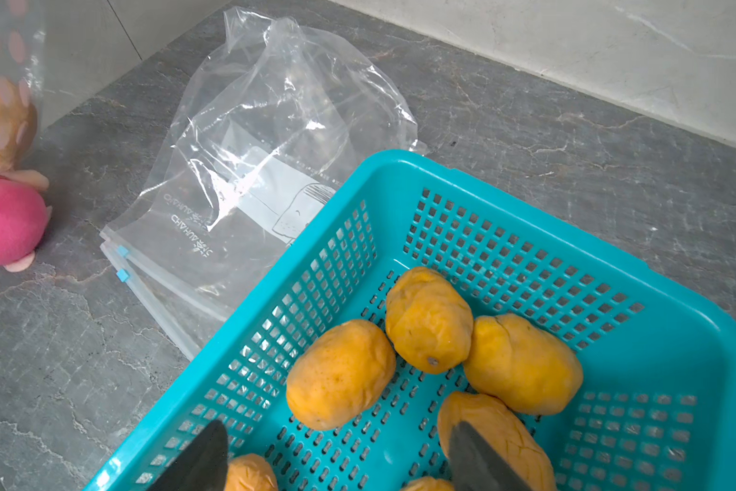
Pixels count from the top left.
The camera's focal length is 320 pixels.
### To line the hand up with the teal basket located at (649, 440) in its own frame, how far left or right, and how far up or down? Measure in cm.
18.2 centimetres right, then 9.1 centimetres down

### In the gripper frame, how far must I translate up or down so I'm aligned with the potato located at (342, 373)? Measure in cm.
8.8 centimetres down

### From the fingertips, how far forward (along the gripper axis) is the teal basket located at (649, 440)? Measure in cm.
6.2 centimetres

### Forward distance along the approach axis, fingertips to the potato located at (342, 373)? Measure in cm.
10.7 centimetres

